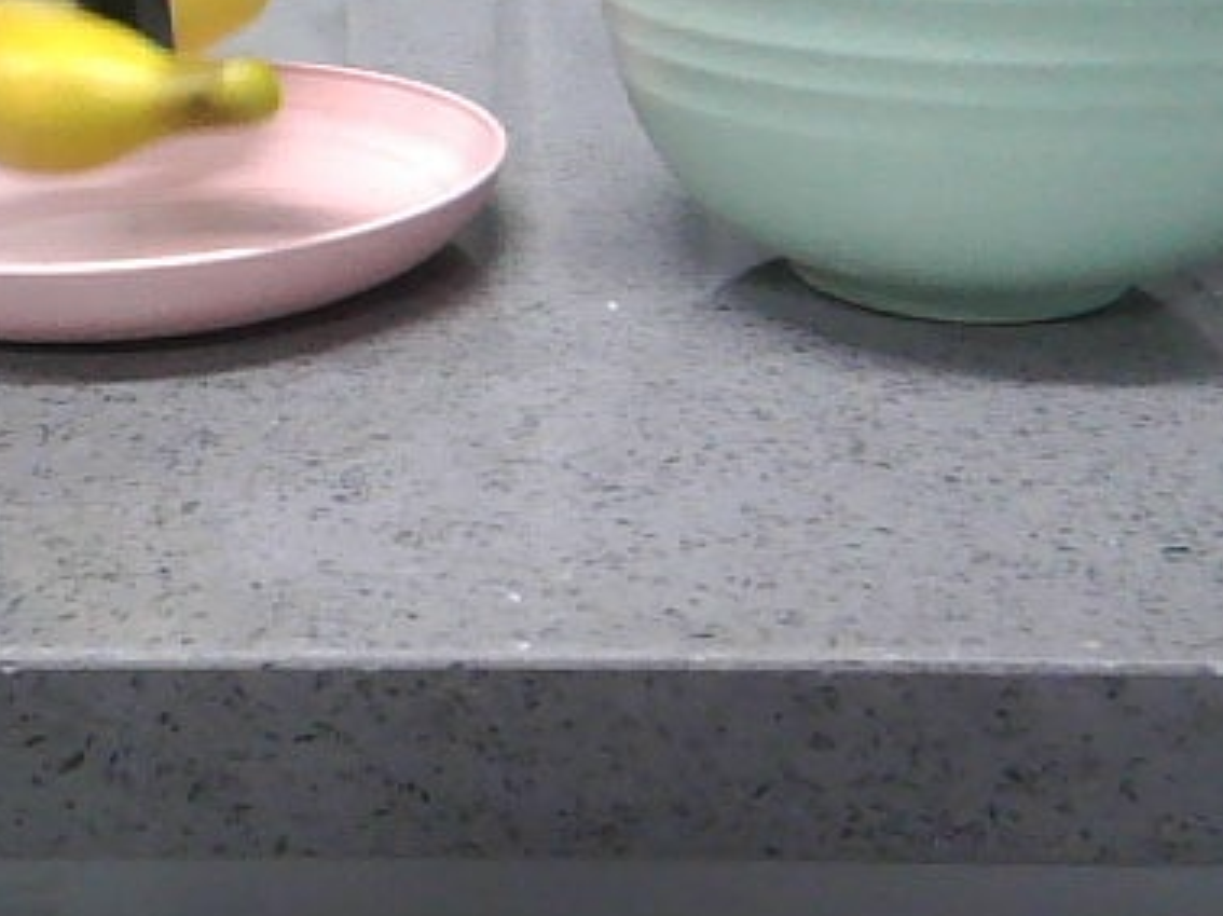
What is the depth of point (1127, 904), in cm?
29.3
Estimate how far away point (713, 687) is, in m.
0.251
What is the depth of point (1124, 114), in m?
0.307
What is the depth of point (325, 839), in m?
0.263
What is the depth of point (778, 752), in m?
0.256
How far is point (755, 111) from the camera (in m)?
0.333
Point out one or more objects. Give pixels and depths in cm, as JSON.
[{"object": "green bowl", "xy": [923, 79], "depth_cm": 30.7}]
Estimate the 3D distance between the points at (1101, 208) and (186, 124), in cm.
18.6
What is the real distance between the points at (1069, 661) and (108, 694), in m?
0.152
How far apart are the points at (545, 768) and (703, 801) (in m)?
0.027
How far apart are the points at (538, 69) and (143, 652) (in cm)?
64.8
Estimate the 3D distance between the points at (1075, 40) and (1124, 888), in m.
0.157
